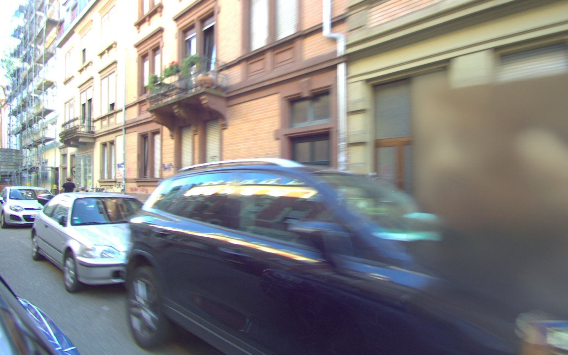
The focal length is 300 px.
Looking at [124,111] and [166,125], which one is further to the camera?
[124,111]

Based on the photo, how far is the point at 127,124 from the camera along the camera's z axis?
13.5 metres

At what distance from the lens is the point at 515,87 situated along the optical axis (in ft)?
15.6

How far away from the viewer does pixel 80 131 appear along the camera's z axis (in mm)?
18298

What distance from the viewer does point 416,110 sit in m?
5.71

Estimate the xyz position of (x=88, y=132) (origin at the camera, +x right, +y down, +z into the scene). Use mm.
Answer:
(-10649, -2373, 16444)

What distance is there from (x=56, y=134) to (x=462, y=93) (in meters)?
25.9

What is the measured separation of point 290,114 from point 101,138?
12.9 metres

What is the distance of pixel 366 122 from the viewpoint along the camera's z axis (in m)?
6.10

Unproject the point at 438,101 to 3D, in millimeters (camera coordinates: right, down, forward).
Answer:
(2933, -1338, 5441)

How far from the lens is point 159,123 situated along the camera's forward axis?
10.7 m

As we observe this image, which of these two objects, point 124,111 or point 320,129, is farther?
point 124,111

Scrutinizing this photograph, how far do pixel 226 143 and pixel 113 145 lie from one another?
31.7 feet

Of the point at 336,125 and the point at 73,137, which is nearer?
the point at 336,125

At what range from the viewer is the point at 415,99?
567 cm

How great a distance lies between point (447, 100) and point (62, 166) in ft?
78.2

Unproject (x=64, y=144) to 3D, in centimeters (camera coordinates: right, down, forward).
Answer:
(-1299, -189, 1778)

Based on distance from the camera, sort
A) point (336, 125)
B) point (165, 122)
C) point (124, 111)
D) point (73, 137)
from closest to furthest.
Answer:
point (336, 125)
point (165, 122)
point (124, 111)
point (73, 137)

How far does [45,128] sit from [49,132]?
1.36ft

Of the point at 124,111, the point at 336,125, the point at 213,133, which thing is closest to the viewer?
the point at 336,125

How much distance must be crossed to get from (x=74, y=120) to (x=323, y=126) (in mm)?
19069

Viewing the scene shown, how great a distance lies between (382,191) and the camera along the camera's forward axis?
1909mm

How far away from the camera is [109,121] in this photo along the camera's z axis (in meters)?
15.3
